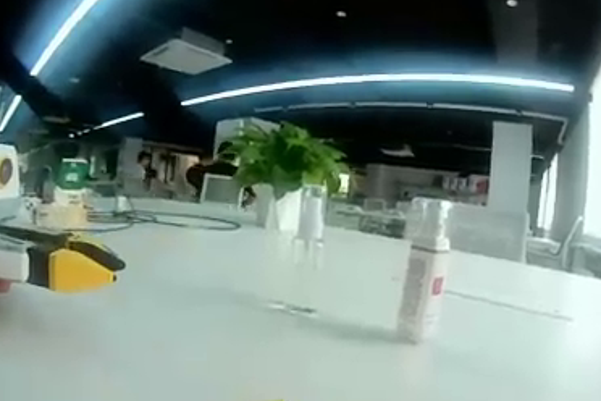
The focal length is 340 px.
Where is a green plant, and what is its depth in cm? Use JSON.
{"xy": [281, 157], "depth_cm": 89.8}
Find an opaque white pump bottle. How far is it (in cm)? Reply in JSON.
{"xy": [430, 240], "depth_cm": 26.5}
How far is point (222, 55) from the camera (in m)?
3.564
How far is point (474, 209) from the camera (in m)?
1.102
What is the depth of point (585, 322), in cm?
34.2
